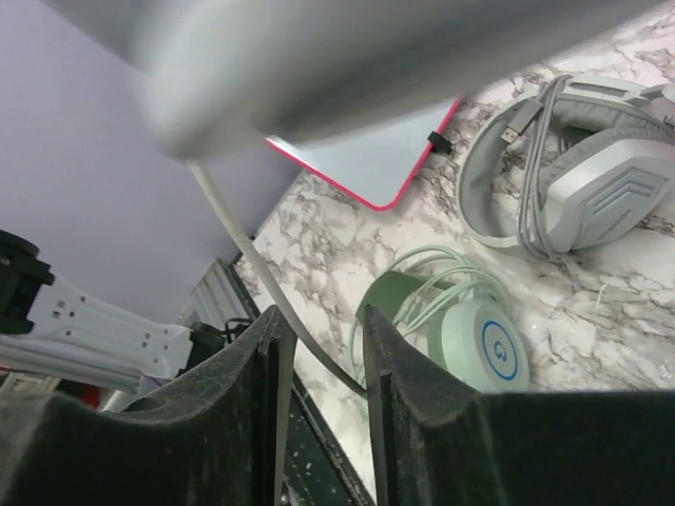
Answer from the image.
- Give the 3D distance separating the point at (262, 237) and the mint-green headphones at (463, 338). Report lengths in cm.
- About 52.7 centimeters.
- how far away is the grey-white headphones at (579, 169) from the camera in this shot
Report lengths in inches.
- About 14.2 inches.
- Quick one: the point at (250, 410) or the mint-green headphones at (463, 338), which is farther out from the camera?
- The mint-green headphones at (463, 338).
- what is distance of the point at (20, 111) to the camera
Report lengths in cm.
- About 64.7 centimeters.
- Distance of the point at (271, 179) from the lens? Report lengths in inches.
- About 33.9 inches.
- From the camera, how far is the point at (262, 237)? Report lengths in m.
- About 0.826 meters.
